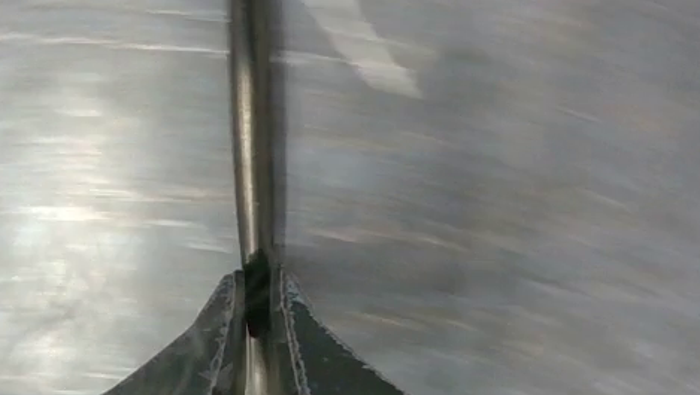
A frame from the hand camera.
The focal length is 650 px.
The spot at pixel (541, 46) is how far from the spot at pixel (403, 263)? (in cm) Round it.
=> 6 centimetres
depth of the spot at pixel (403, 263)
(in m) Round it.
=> Approximately 0.15 metres.
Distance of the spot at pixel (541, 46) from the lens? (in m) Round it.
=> The spot at pixel (541, 46) sits about 0.15 metres away.
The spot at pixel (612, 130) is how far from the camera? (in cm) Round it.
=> Depth: 15 centimetres.
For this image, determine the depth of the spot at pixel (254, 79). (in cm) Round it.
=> The spot at pixel (254, 79) sits about 14 centimetres away.
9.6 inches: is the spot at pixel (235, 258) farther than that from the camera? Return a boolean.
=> False
